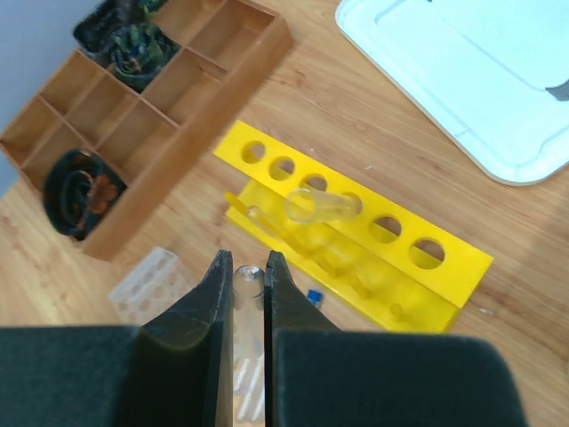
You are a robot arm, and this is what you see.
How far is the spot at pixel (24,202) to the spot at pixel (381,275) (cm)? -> ~49.2 cm
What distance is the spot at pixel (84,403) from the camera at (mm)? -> The depth is 29 mm.
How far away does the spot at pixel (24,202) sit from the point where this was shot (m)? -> I'd estimate 0.520 m.
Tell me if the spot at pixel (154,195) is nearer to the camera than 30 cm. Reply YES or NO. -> NO
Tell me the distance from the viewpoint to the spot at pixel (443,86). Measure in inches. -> Roughly 15.1 in.
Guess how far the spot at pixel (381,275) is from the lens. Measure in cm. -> It's about 33.3 cm away.
